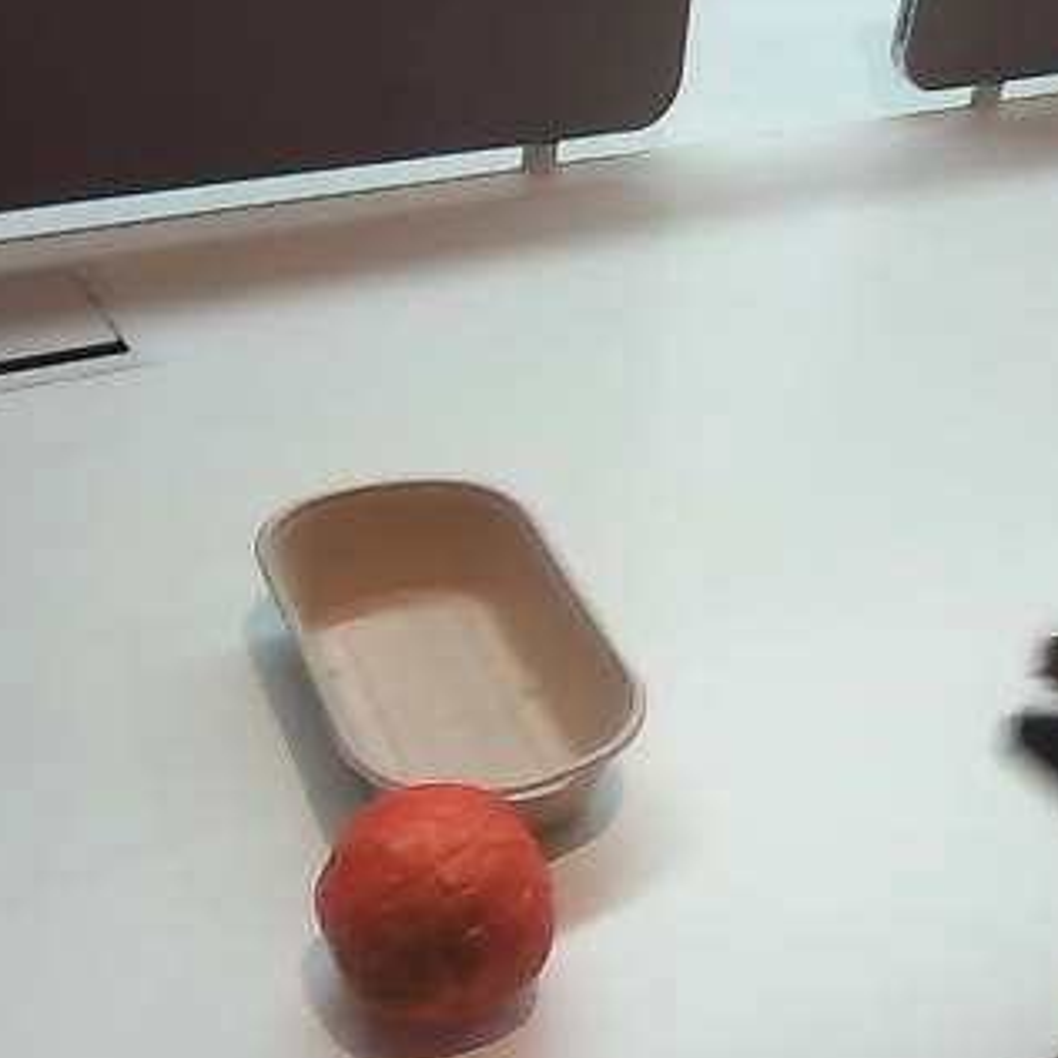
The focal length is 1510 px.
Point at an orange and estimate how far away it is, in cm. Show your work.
Position in the image: (433, 882)
Edges: (383, 796), (491, 1012)
Size in pixels = sqrt((491 - 383)^2 + (1012 - 796)^2) = 241 px
Real size ≈ 7.5 cm
Depth = focal length * real size / size in pixels = 1510 * 7.5 / 241 = 47.0 cm
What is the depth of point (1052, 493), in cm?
78.5
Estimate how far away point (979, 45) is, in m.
1.153
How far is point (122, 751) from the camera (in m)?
0.569
